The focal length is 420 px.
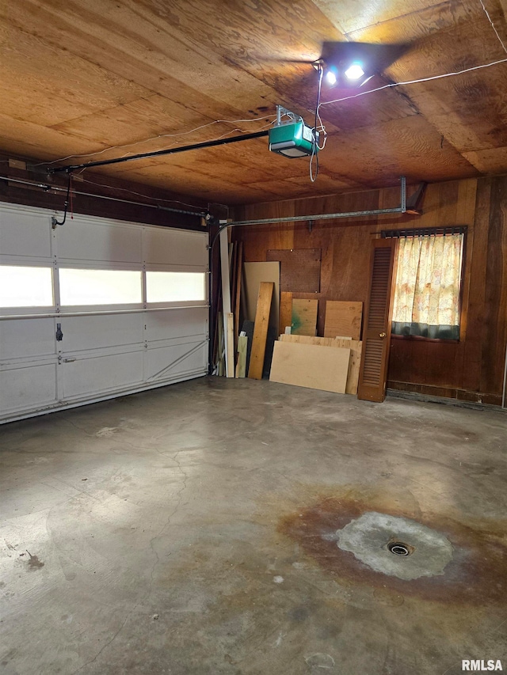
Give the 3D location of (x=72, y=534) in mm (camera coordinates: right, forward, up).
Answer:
(-1098, 2570, -1196)

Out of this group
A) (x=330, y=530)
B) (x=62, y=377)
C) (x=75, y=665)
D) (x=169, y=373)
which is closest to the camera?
(x=75, y=665)

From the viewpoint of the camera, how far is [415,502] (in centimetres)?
298

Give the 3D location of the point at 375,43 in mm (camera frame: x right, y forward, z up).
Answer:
(654, 2264, 1574)

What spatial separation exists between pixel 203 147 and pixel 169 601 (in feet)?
10.8

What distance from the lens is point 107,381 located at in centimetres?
546

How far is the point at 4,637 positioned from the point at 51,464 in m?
1.85

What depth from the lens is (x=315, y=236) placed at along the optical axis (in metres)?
6.45

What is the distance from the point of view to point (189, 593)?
82.0 inches

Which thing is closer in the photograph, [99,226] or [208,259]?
[99,226]

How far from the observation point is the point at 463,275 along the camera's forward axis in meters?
5.20

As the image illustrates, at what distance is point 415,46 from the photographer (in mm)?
2281

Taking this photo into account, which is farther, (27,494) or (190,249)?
(190,249)

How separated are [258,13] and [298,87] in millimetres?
814

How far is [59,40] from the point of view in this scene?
2279mm

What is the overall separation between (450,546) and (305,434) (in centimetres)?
192

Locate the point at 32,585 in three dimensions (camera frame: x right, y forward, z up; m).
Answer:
(-1.12, 2.14, -1.26)

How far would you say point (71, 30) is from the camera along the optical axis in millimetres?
2178

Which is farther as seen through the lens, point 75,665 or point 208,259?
point 208,259

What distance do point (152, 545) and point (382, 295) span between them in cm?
419

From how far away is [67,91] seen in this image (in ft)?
9.47

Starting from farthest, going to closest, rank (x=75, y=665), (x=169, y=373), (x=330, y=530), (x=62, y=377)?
(x=169, y=373) > (x=62, y=377) > (x=330, y=530) > (x=75, y=665)

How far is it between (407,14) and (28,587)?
11.0ft
